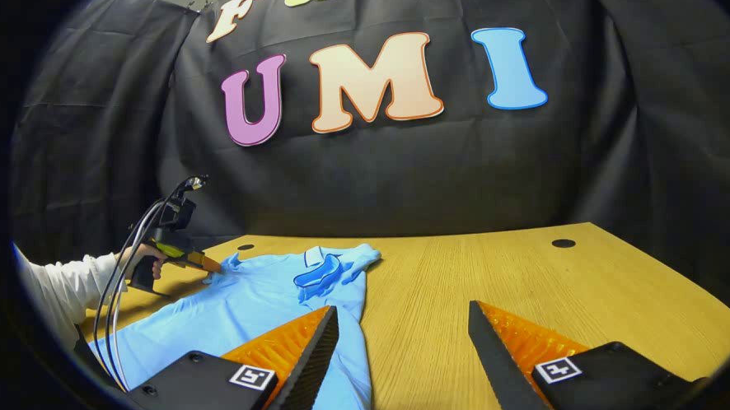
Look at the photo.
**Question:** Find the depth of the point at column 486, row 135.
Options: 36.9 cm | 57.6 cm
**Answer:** 57.6 cm

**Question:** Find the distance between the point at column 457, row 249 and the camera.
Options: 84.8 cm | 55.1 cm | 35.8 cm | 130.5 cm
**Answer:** 55.1 cm

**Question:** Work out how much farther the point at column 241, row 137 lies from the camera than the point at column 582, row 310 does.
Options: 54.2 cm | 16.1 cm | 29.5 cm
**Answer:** 54.2 cm

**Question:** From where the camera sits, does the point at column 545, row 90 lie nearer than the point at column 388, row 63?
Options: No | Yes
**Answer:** Yes

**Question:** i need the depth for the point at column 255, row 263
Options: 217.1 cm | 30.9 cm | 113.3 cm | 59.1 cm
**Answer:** 59.1 cm

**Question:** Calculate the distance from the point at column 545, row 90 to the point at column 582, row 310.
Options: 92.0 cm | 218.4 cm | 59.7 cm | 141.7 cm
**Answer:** 59.7 cm

